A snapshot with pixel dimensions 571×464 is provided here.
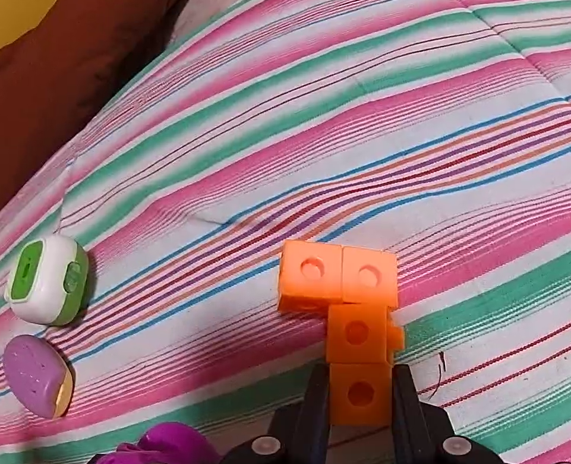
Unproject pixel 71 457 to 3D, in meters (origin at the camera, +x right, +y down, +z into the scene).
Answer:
(-0.133, 0.120, 0.155)

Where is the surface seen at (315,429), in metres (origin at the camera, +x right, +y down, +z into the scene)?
(0.006, 0.047, 0.079)

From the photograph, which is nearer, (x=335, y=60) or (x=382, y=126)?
(x=382, y=126)

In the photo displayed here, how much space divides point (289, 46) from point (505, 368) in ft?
0.776

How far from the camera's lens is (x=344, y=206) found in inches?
6.19

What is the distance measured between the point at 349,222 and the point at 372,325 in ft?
0.179

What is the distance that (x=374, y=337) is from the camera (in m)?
0.107

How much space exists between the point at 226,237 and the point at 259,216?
0.019 metres

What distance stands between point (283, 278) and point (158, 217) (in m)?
0.115

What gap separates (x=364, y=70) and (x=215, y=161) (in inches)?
3.96

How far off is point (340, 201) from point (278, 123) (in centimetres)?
6.9

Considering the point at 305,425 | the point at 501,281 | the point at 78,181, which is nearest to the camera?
the point at 305,425

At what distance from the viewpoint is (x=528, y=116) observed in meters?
0.145

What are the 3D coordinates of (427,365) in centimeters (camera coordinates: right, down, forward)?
(4.9, 4.6, 11.4)

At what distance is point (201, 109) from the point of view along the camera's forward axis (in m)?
0.236

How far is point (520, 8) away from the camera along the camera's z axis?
0.616 ft

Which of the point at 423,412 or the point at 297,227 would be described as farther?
the point at 297,227

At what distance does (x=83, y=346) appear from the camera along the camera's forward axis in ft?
0.609

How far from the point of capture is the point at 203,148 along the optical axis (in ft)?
0.706

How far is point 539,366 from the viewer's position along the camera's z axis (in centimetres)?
9.7

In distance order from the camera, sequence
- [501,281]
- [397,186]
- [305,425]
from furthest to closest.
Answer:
[397,186] → [501,281] → [305,425]

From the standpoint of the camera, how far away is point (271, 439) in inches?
2.97

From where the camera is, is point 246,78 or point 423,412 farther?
point 246,78
